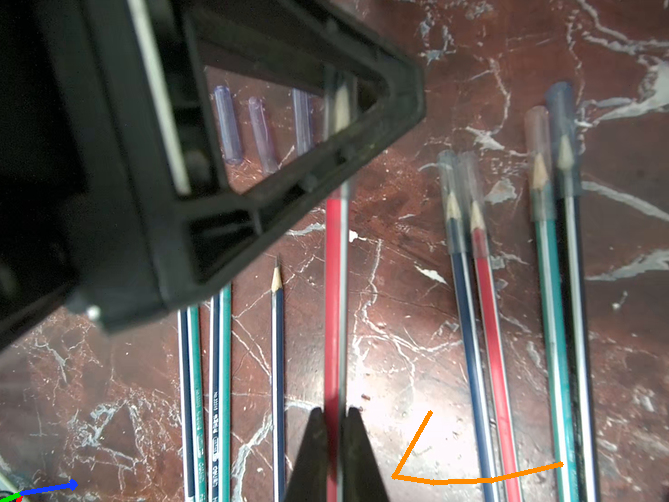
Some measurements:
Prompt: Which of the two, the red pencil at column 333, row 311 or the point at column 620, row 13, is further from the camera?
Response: point at column 620, row 13

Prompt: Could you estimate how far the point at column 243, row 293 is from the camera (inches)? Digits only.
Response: 8

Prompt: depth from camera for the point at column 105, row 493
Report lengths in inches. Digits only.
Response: 10

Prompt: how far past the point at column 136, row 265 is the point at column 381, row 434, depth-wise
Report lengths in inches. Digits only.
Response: 5

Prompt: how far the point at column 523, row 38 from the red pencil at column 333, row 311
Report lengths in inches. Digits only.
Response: 6

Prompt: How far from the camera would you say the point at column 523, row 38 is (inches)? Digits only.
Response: 6

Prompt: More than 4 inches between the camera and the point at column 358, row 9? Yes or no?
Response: Yes.

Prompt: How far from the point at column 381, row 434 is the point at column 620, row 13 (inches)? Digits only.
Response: 9

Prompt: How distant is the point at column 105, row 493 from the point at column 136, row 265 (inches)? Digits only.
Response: 12

